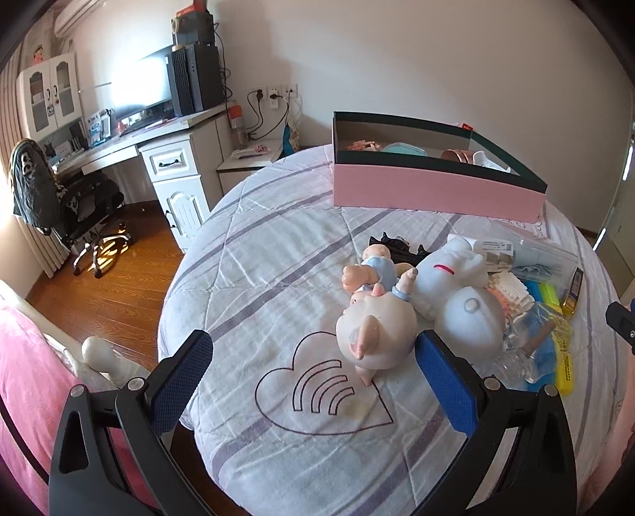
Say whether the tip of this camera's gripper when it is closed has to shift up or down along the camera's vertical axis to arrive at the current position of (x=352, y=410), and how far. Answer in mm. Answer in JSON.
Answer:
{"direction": "down", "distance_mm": 39}

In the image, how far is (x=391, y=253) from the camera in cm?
17.8

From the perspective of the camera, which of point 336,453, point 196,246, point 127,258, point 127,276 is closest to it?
point 336,453

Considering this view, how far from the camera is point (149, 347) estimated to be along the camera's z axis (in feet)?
2.844

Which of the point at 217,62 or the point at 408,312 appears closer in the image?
the point at 408,312

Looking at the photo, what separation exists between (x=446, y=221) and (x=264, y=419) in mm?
237

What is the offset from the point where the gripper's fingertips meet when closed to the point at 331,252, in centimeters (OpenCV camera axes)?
(1.5, -4.2, 5.9)

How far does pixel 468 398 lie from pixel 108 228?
6.853 feet

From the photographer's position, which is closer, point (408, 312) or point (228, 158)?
point (408, 312)

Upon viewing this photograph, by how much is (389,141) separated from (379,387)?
16.48 inches

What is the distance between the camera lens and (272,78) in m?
1.076

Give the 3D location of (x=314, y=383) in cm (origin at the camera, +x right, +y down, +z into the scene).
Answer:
(0.1, 6.3, 11.6)

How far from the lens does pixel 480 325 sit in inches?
3.67

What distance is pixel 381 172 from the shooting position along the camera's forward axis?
21.7 cm

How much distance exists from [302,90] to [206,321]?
1390 mm

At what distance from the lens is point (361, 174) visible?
8.67 inches

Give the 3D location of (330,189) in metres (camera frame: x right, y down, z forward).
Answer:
(0.021, -0.082, 0.269)

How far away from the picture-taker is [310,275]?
0.172m

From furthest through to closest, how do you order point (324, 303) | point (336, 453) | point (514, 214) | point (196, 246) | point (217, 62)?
point (217, 62) → point (514, 214) → point (196, 246) → point (324, 303) → point (336, 453)

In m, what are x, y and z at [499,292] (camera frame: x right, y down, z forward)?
(0.127, 0.021, 0.129)

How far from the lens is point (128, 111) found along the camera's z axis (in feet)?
3.300

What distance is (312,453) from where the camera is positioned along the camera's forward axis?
89mm

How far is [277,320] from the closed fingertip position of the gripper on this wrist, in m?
0.025

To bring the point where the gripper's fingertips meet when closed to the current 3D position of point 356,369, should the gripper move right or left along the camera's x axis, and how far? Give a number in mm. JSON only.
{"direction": "right", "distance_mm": 24}

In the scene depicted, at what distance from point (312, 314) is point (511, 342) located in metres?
0.129

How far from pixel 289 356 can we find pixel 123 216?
234.5cm

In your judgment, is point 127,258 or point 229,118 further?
point 127,258
